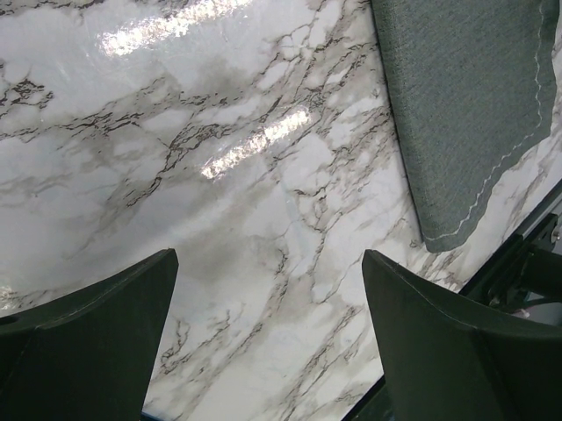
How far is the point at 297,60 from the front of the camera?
0.20 metres

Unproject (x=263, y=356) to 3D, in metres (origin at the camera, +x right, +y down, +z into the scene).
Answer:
(-0.014, 0.104, 0.251)

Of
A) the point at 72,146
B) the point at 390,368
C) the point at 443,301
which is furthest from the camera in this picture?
the point at 72,146

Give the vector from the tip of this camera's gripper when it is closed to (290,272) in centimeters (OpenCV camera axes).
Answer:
(1.1, 2.2, 9.4)

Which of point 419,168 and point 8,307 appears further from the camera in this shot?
point 419,168

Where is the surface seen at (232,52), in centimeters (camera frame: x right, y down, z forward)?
(-2.7, -8.5, 17.9)

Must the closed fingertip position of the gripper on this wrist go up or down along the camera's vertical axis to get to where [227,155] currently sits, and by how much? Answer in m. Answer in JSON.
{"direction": "up", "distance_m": 0.052}

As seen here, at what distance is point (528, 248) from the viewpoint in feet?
1.58

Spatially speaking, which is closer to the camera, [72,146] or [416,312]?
[416,312]

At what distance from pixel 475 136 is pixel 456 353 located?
322 mm

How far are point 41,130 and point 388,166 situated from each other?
0.23 metres

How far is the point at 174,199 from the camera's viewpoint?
182 millimetres

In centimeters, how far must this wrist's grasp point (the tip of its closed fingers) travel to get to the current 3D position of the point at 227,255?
6.7

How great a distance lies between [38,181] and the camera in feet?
0.48

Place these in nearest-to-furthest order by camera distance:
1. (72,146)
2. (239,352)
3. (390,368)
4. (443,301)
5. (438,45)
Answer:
(443,301), (390,368), (72,146), (239,352), (438,45)

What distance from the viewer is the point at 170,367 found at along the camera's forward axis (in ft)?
0.68

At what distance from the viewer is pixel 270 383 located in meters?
0.26

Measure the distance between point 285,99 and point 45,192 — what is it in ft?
0.44

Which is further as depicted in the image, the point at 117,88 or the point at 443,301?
the point at 117,88

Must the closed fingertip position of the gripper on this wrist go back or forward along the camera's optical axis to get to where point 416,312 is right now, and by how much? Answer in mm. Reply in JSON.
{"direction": "back", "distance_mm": 58}

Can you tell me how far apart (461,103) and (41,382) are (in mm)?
345

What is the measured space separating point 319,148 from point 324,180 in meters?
0.02

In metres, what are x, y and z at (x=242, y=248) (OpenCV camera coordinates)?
(-0.025, 0.021, 0.215)

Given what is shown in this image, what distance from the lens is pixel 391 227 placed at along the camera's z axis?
11.72 inches

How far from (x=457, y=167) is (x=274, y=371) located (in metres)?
0.25

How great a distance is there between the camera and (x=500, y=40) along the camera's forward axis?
314 millimetres

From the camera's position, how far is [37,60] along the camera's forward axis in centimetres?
13.5
